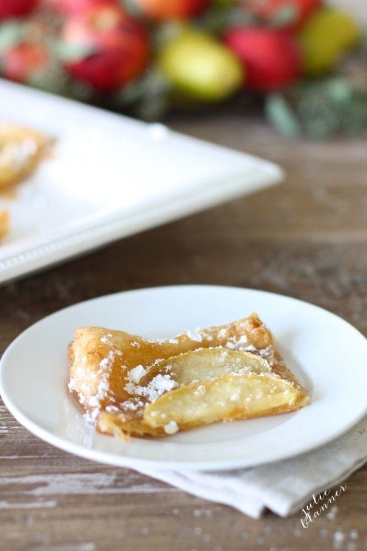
Which has the larger distance to the camera, the sliced apple at pixel (222, 400) or the red apple at pixel (107, 47)? Answer in a sentence.
The red apple is more distant.
What size is the apple pastry at pixel (180, 378) along its longest edge? (in inches) Tell me briefly.
Maybe 3.6in.
Exceeds 2.3in in width: the red apple at pixel (107, 47)? Answer yes or no.
yes
how big is the sliced apple at pixel (222, 400) lengthwise
(in inches) Tell me briefly.
2.4in, roughly.
Does the green pear at pixel (201, 66) have a width larger than 0.9in? Answer yes or no.
yes
When you look at this photo, can you tell me which of the two, the apple pastry at pixel (180, 378) or the green pear at pixel (201, 66), is positioned farther away from the camera that took it? Answer in a sentence.
The green pear is more distant.
